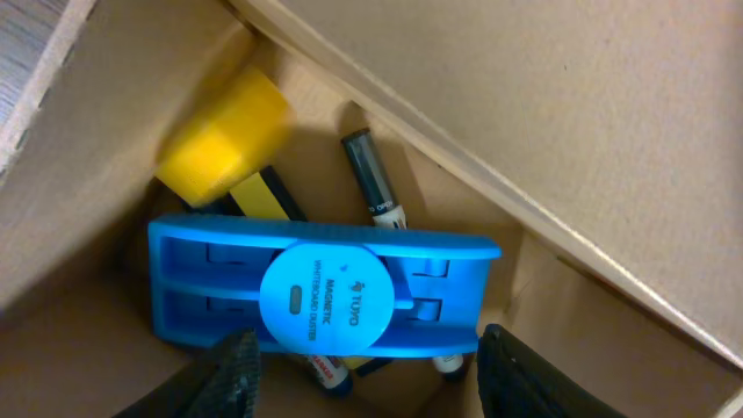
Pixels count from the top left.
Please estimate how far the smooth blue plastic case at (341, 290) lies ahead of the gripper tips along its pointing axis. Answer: 4.9 cm.
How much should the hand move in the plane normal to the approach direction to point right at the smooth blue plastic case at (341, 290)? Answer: Left 1.1 cm; down 2.2 cm.
